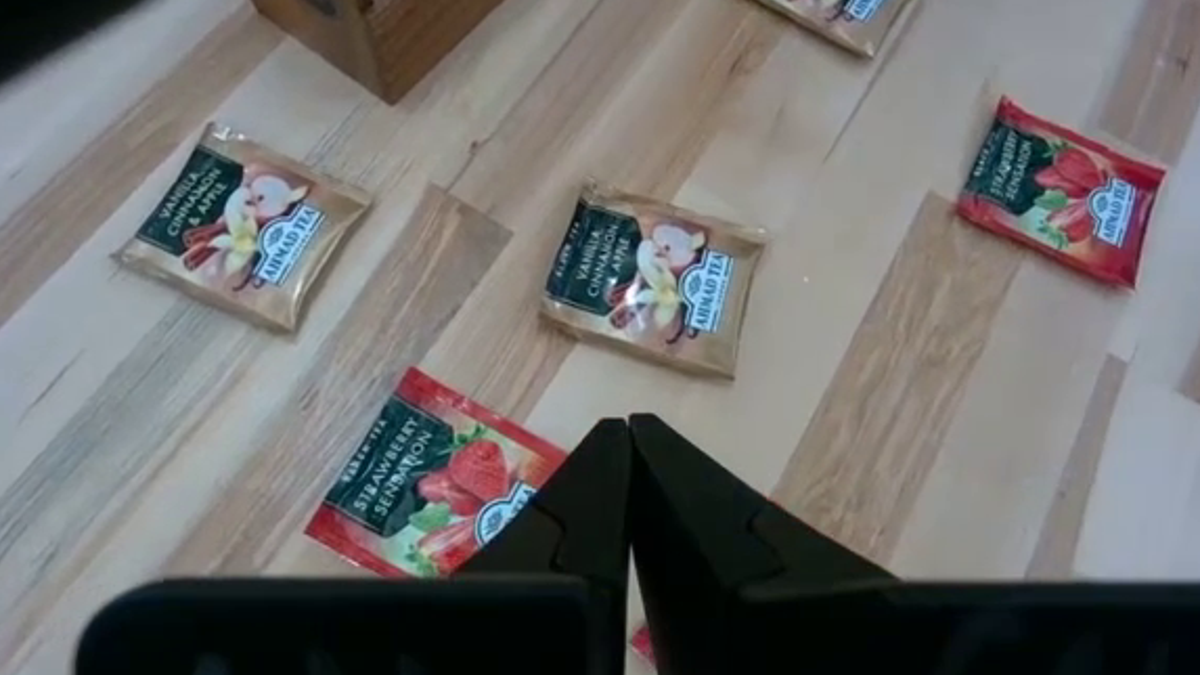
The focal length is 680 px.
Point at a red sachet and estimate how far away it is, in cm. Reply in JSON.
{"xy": [1060, 196], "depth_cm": 28.2}
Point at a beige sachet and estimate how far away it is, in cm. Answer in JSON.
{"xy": [237, 240], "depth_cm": 25.1}
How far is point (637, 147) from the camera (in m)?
0.280
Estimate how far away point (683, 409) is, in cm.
24.8
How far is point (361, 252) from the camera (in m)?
0.258
